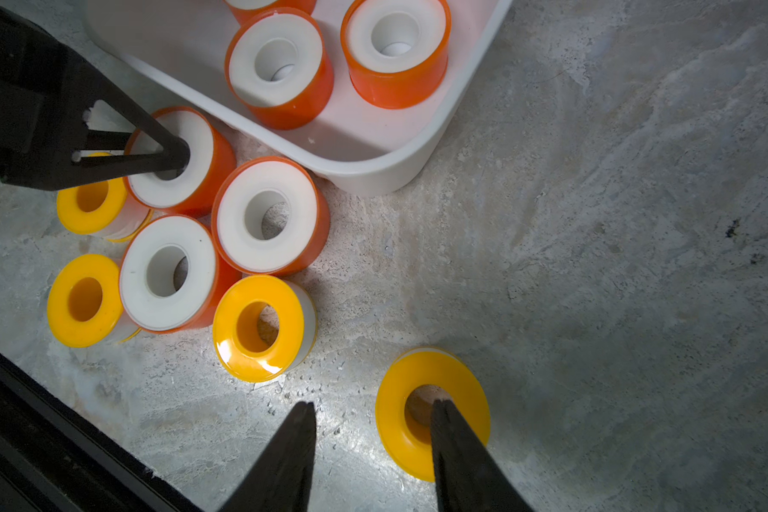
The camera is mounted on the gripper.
### Project the centers of the sealing tape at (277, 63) and the yellow roll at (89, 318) onto the image's horizontal axis. Which end of the resulting interval, left or right, comes from the sealing tape?
right

### To approach the yellow roll from the side facing the sealing tape, do I come in from the right or left, in the camera view?
right

